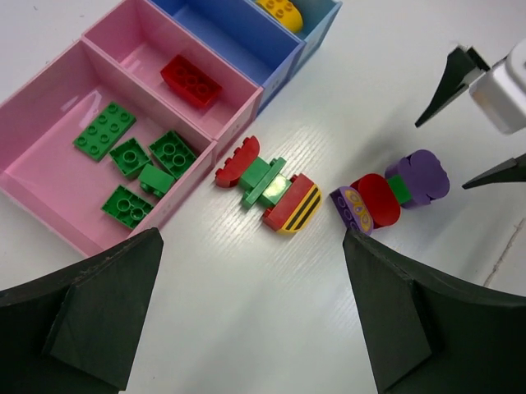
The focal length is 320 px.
If the gripper moved a little to the right in this view, would it get closer to the red lego at (183,77)?
=> No
Would swinging the camera left bring the red lego at (183,77) closer to the middle of the image?
=> Yes
To bring the small green brick at (95,141) to the middle of the view, should the image content be dragged left or right?
=> Right
